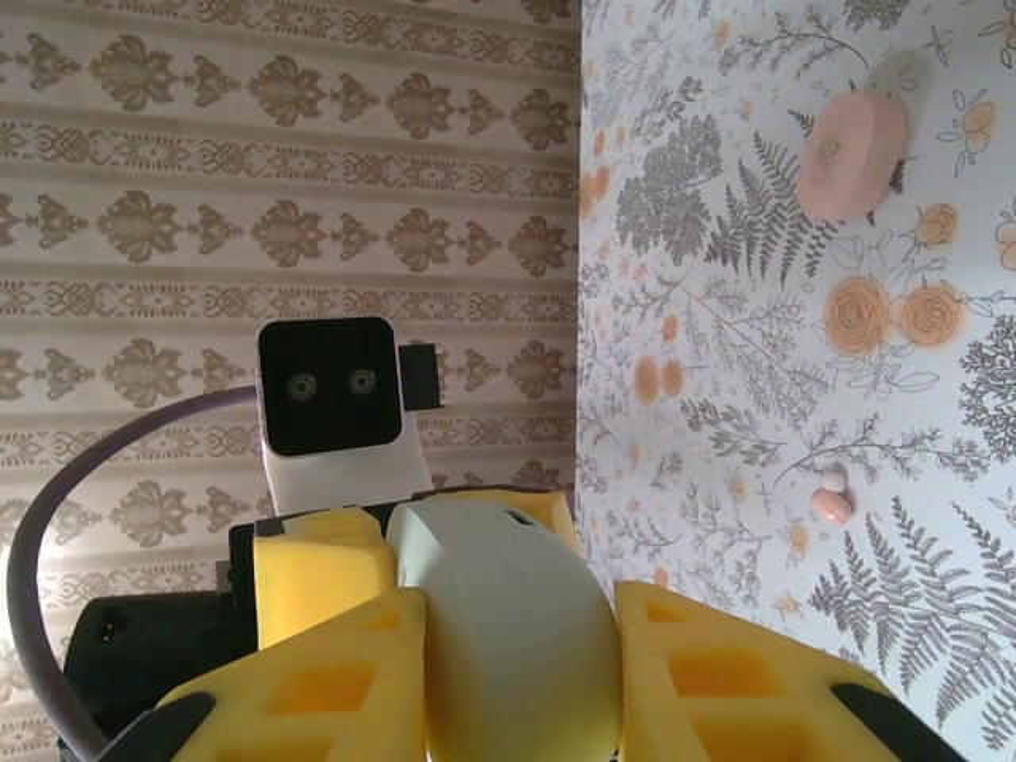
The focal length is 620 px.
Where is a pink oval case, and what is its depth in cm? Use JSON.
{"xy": [853, 154], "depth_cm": 28.5}
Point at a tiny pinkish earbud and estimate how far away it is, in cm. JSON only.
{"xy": [834, 505], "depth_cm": 31.8}
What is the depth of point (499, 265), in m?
0.703
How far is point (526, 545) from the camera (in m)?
0.094
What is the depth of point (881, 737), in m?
0.054
